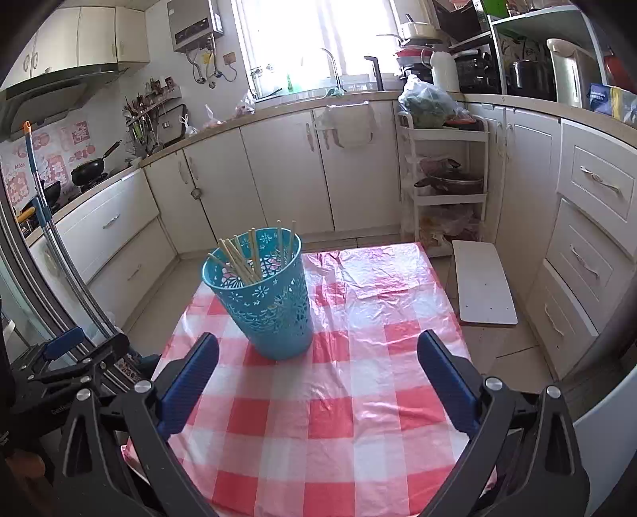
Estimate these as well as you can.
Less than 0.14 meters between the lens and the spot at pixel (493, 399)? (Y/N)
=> Y.
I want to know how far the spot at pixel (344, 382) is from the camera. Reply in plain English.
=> Its depth is about 0.30 meters.
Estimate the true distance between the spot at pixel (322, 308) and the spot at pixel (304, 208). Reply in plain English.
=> About 0.94 meters.
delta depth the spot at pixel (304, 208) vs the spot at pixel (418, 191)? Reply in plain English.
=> That's about 0.35 meters.
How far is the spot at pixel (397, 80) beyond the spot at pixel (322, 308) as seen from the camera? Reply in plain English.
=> Roughly 0.80 meters farther from the camera.
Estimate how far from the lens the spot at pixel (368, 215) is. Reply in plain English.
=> Roughly 1.26 meters.
